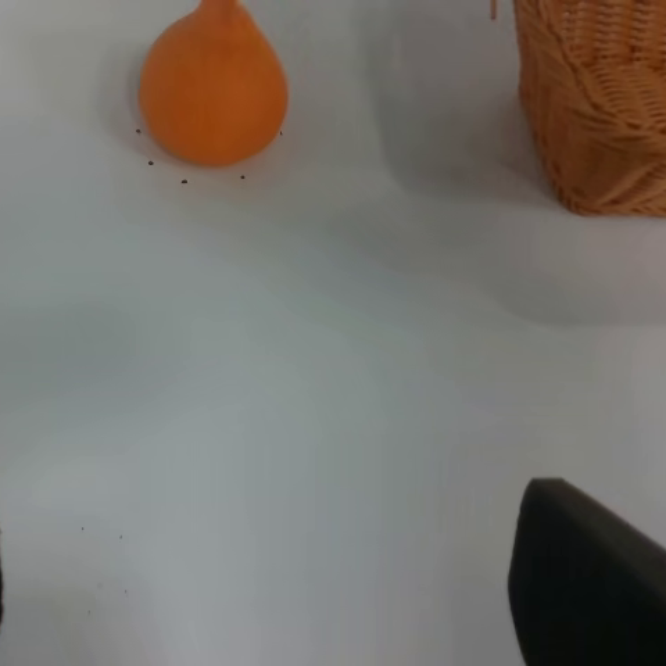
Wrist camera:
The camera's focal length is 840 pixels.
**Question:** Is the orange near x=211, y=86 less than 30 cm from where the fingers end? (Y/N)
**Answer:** N.

